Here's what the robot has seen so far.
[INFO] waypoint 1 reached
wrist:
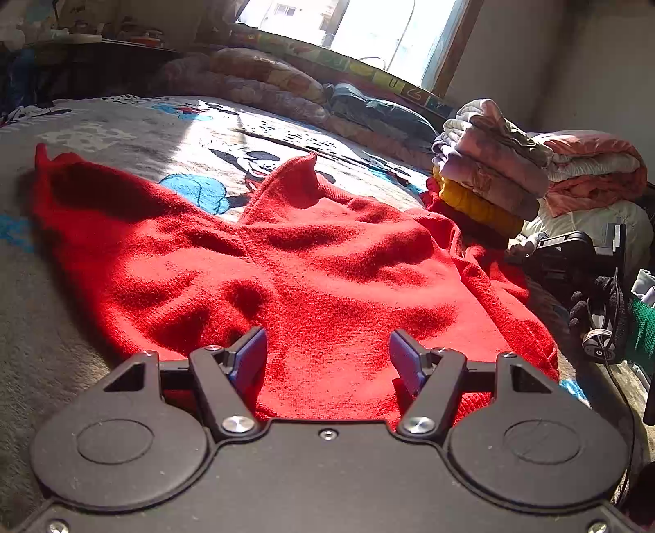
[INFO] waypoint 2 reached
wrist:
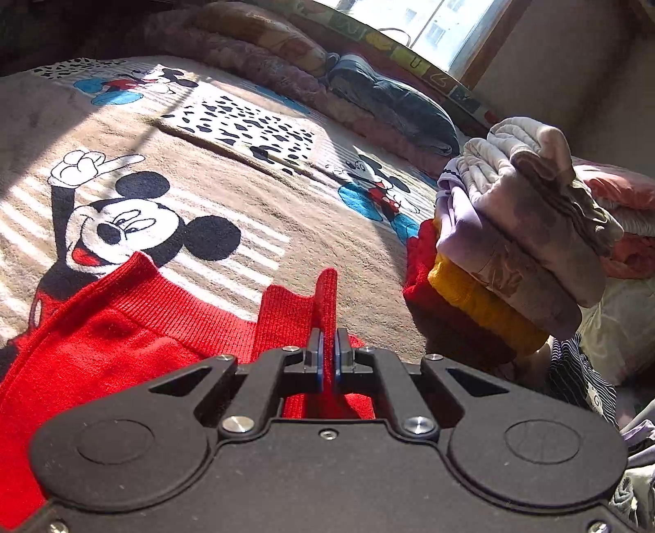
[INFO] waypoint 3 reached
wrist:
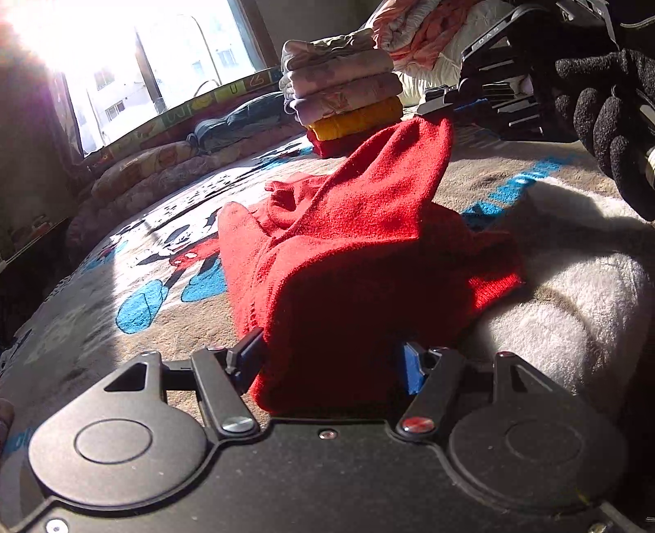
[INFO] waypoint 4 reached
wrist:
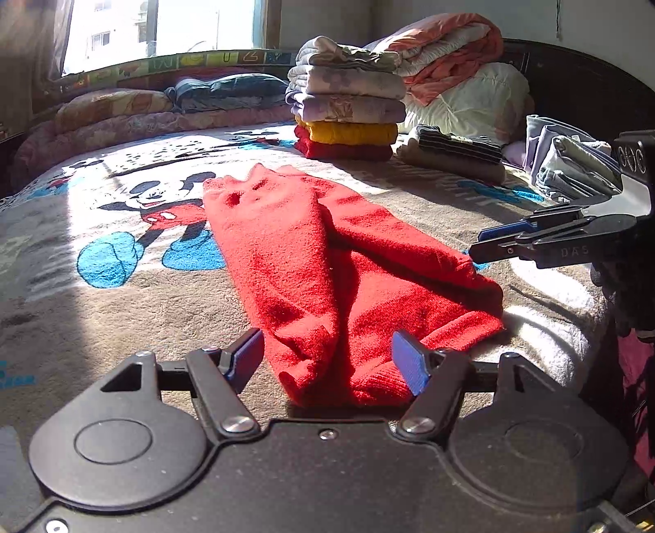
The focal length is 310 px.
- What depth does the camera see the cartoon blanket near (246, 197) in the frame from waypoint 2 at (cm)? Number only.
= 35.5
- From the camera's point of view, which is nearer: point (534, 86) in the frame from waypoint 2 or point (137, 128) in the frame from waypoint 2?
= point (137, 128) in the frame from waypoint 2
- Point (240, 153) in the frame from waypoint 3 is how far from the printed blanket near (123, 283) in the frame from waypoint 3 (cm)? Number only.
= 98.6
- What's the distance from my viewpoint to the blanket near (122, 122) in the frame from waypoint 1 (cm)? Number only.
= 43.2
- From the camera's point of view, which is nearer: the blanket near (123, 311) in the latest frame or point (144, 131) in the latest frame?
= blanket near (123, 311) in the latest frame
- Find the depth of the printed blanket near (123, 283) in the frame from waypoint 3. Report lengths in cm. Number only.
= 41.3
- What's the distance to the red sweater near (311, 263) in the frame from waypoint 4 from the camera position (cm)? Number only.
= 22.1
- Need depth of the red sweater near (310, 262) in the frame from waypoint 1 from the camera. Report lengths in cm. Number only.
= 23.4
